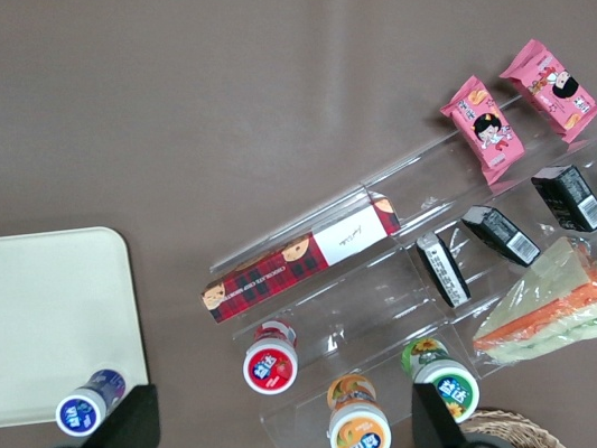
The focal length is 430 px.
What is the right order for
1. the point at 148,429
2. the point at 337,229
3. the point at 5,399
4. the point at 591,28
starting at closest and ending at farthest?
1. the point at 148,429
2. the point at 337,229
3. the point at 591,28
4. the point at 5,399

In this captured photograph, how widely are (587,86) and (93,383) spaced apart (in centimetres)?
76.9

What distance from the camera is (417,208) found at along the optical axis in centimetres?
58.3

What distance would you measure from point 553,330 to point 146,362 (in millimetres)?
508

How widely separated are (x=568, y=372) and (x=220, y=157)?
580mm

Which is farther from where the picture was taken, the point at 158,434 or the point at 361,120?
the point at 361,120

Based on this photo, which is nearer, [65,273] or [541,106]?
[541,106]

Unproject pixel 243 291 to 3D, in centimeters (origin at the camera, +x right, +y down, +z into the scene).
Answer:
(-6.1, 7.7, 48.7)

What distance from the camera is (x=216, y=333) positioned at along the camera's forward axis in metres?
0.599

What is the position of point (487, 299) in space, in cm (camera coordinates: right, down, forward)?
(21.5, 8.6, 47.8)

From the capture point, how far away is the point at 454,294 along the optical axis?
45.3 cm

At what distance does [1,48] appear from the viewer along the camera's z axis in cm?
57.8

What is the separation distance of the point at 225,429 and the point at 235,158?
383mm

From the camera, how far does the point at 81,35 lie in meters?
0.575

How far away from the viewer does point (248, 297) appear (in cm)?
48.8

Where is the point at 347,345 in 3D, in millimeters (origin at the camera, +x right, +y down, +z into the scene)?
(68, 168, 589)

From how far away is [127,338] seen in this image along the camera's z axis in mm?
598

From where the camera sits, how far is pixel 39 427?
0.612 meters

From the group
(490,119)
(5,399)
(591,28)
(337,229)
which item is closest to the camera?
(337,229)

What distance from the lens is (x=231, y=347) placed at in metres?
0.601

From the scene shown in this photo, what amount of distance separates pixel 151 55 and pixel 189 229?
0.231 meters

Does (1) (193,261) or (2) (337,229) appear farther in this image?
(1) (193,261)

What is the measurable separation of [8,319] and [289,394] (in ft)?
1.312
